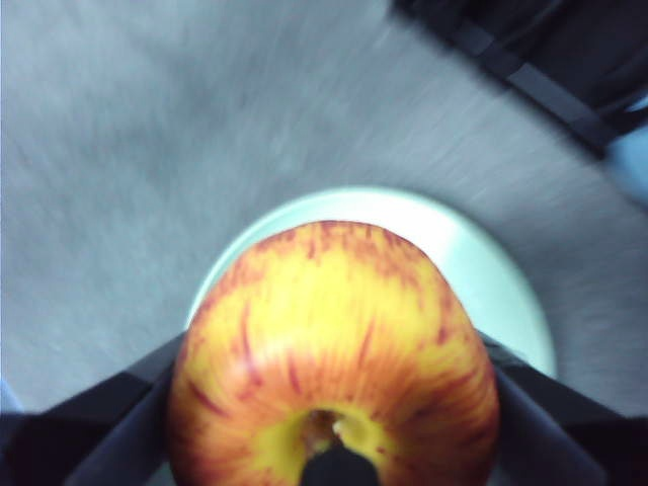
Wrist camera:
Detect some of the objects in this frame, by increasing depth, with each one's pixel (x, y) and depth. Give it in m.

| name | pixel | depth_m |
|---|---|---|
| light green plate | [498, 299] | 0.248 |
| black plastic object | [584, 62] | 0.279 |

